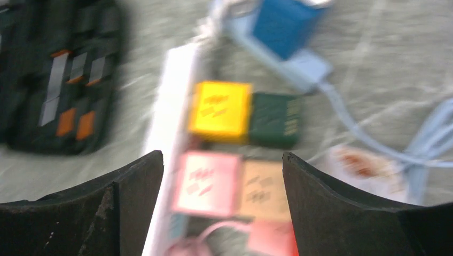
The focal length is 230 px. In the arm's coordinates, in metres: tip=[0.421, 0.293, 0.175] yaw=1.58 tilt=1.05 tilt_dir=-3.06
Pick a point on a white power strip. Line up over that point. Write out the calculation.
White power strip: pixel (165, 138)
Where the gripper would land: (237, 160)
Error right in the image ≈ -0.072 m
Error up in the image ≈ 0.022 m
Image right, in the arm's axes = (cos(yaw), sin(yaw)) = (cos(1.58), sin(1.58)) = (-0.009, 1.000)
Image up, in the arm's axes = (-sin(yaw), cos(yaw)) = (-1.000, -0.009)
Move = error right × image right + error up × image up = -0.072 × (-0.009, 1.000) + 0.022 × (-1.000, -0.009) = (-0.021, -0.072) m
Goal = tip + move = (0.421, 0.293) + (-0.021, -0.072) = (0.400, 0.221) m
Length of the move = √((-0.021)² + (-0.072)²) = 0.075 m
Lined up before moving (within 0.02 m)? 0.075 ≥ 0.02, so no
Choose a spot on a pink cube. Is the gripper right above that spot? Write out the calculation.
Pink cube: pixel (208, 172)
Where the gripper would land: (237, 160)
Error right in the image ≈ -0.029 m
Error up in the image ≈ -0.011 m
Image right, in the arm's axes = (cos(yaw), sin(yaw)) = (cos(1.58), sin(1.58)) = (-0.009, 1.000)
Image up, in the arm's axes = (-sin(yaw), cos(yaw)) = (-1.000, -0.009)
Move = error right × image right + error up × image up = -0.029 × (-0.009, 1.000) + (-0.011) × (-1.000, -0.009) = (0.011, -0.029) m
Goal = tip + move = (0.421, 0.293) + (0.011, -0.029) = (0.432, 0.264) m
Length of the move = √(0.011² + (-0.029)²) = 0.031 m
Lined up (within 0.02 m)? 0.031 ≥ 0.02, so no
